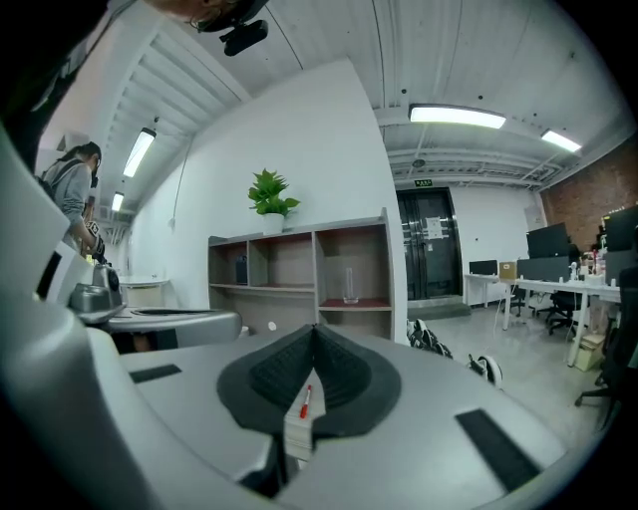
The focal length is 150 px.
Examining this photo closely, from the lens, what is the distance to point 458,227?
7.985ft

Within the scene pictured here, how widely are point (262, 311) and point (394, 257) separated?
67.5 cm

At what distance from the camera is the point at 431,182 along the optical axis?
2.12 metres

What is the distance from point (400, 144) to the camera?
1790mm

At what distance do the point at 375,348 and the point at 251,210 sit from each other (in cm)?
85.8

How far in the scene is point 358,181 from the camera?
0.61 m

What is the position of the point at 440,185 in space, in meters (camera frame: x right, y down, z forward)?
(2.646, -1.452, 2.603)

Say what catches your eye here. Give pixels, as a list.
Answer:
- pen (305, 405)

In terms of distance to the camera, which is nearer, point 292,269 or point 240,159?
point 292,269

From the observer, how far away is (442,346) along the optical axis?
0.90 m

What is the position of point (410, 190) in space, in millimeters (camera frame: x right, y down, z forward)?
(2048, -1381, 2943)

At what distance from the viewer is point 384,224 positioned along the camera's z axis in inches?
18.07

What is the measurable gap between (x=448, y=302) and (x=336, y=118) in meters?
3.56

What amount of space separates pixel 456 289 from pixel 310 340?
383.3 centimetres

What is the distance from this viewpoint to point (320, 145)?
0.68 metres

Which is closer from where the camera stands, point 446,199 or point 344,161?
point 344,161

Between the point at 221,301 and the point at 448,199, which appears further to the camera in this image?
the point at 448,199

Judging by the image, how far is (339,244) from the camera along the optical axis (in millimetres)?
624
